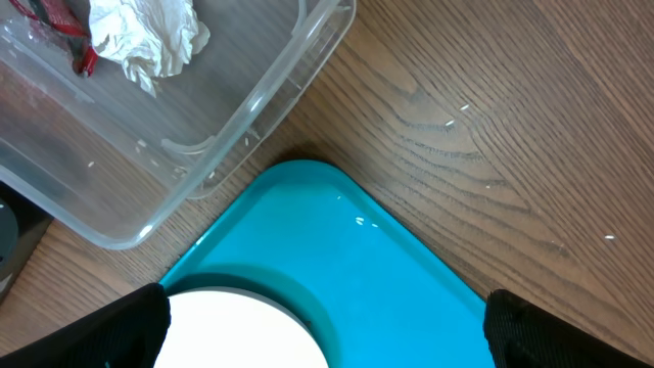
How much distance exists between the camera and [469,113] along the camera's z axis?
0.798ft

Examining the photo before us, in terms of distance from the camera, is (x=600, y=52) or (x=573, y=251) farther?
(x=573, y=251)

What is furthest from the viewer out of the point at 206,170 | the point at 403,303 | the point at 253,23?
the point at 403,303

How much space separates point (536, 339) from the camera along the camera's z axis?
7.3cm

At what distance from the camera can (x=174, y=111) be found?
245 millimetres

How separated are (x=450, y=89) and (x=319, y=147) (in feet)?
0.341

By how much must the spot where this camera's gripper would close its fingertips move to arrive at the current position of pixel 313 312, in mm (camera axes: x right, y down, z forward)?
(-13, 76, 190)

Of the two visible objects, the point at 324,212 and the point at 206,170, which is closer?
the point at 206,170

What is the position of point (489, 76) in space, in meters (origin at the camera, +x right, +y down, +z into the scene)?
(0.115, -0.078, 0.236)

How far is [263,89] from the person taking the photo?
0.228 meters

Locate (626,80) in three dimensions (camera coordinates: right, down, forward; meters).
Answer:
(0.213, -0.075, 0.235)

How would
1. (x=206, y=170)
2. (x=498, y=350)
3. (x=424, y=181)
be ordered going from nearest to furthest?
(x=498, y=350), (x=206, y=170), (x=424, y=181)

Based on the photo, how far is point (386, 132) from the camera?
0.248 meters

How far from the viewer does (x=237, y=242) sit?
26.9 cm

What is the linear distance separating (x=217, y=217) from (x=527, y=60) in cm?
25.9

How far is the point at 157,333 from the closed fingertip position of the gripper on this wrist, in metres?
0.047

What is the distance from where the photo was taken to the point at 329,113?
0.245 metres

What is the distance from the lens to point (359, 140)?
0.819ft

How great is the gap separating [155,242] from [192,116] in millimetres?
111

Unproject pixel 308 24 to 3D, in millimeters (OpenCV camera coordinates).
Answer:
(-14, -109, 223)

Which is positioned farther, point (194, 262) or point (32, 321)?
point (32, 321)

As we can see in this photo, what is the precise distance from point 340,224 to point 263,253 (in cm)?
6.8

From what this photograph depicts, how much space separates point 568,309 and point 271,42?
328 mm

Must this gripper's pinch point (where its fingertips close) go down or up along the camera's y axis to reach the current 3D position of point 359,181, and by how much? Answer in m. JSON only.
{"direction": "up", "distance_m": 0.036}

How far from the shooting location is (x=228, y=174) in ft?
0.840

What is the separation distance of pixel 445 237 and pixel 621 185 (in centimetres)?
14.1

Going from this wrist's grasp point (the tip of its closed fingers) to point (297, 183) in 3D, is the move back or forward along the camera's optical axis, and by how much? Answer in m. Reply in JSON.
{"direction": "forward", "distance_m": 0.160}
